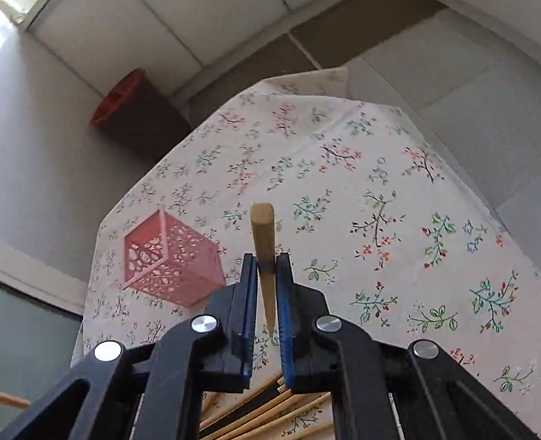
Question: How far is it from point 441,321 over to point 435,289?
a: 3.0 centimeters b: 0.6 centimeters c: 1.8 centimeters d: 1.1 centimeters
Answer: a

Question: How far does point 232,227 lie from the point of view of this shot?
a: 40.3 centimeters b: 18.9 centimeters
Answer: a

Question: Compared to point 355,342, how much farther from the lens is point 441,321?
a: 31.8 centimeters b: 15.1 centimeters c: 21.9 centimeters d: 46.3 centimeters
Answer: b

